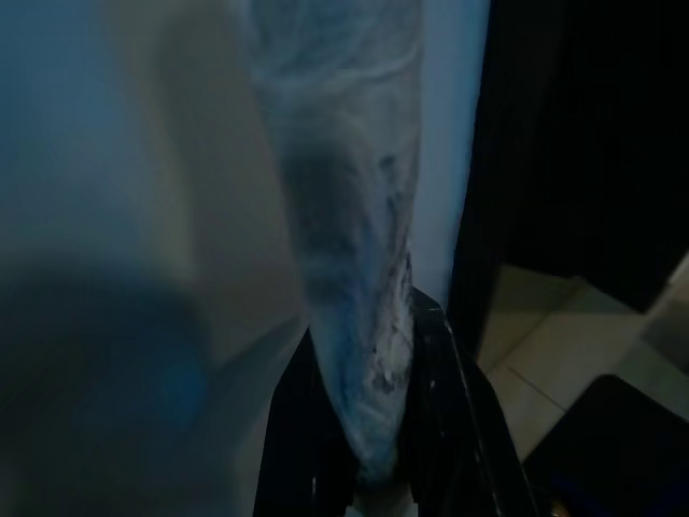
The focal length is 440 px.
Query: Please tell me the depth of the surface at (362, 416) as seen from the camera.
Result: 2.6 in
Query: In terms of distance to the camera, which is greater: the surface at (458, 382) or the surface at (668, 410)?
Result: The surface at (668, 410)
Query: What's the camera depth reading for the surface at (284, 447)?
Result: 2.4 in
